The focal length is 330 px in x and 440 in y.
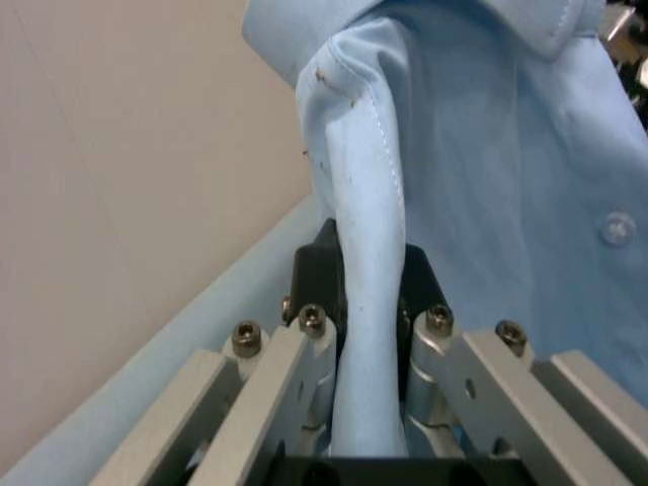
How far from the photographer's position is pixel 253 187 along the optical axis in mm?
741

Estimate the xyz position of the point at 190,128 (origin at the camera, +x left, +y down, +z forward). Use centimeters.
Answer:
(25.0, -16.8, 63.1)

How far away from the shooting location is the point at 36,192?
45.9 cm

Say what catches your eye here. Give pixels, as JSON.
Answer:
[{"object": "blue shirt", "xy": [370, 304]}]

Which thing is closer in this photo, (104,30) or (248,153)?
(104,30)

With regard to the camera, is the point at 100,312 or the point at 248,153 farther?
the point at 248,153

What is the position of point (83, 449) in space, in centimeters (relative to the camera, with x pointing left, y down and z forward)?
(30.4, 19.6, 41.9)

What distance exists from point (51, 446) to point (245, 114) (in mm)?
539

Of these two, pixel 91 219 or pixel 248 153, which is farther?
pixel 248 153

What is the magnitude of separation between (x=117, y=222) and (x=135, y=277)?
76 mm

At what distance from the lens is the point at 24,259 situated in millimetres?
451

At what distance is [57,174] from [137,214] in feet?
0.384

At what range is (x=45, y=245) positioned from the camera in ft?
1.539

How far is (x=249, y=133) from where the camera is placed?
73.3cm

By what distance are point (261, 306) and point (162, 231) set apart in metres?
0.206

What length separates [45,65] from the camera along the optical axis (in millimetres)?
461

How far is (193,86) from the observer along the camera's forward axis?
2.075 feet

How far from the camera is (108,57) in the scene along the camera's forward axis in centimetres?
52.0
